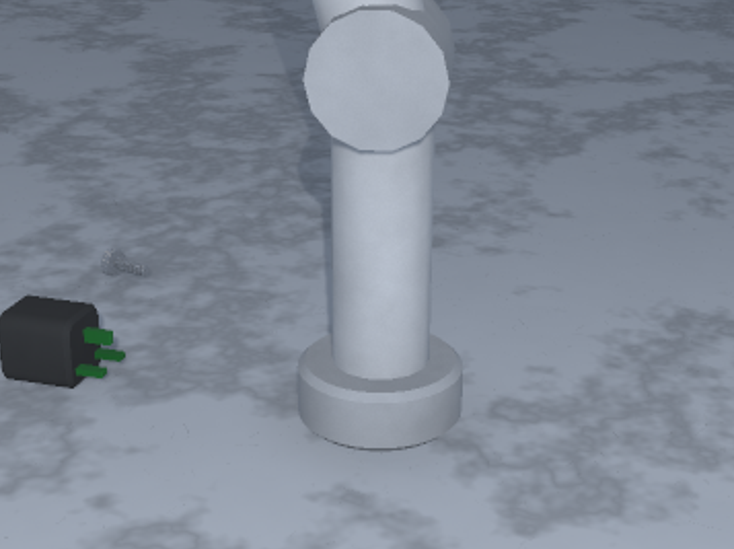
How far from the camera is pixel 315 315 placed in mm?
835

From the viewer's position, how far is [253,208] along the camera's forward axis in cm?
102.5

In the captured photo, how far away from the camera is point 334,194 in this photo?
653 mm

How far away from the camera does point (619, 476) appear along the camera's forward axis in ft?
2.138

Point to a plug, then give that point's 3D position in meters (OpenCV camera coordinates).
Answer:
(52,342), at (-0.176, 0.038, 0.725)
